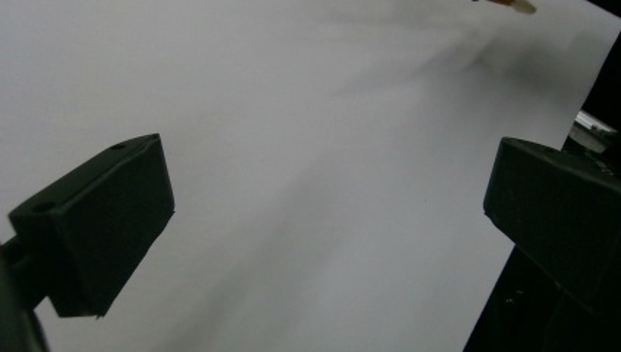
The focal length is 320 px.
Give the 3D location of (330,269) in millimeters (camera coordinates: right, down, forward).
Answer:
(10, 48, 164)

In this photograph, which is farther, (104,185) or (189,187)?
(189,187)

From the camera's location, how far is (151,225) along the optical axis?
0.267ft

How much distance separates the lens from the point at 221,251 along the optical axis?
0.157m

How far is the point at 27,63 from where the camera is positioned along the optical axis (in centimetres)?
19.0

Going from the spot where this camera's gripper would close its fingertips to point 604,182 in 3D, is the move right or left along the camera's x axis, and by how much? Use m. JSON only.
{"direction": "right", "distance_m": 0.051}

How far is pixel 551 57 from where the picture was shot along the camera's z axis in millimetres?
333

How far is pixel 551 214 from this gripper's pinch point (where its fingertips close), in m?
0.063

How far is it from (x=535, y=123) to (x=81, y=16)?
360mm

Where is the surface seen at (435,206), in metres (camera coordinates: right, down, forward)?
(0.079, 0.019, 0.201)

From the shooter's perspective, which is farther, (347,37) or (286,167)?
(347,37)

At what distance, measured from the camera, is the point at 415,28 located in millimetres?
305

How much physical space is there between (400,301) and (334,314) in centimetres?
3.6

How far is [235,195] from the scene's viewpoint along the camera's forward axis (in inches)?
6.88

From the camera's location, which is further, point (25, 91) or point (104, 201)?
point (25, 91)

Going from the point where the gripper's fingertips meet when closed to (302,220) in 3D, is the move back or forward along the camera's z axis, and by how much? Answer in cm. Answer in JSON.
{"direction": "forward", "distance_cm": 6.8}

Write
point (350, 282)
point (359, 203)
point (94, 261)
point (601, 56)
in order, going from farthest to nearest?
point (601, 56) → point (359, 203) → point (350, 282) → point (94, 261)

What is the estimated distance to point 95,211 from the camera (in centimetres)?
6.2

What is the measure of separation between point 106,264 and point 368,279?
0.424 feet

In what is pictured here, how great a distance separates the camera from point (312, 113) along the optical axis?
0.219m

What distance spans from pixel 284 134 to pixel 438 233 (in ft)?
0.370

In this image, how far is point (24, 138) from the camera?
0.166 m

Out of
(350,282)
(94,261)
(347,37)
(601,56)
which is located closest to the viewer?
(94,261)

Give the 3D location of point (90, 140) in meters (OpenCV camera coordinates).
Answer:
(-0.121, -0.020, 0.174)

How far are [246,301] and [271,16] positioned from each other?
0.742ft

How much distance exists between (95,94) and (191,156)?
0.072 metres

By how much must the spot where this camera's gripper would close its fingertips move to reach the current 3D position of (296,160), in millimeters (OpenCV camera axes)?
(-13, -5, 88)
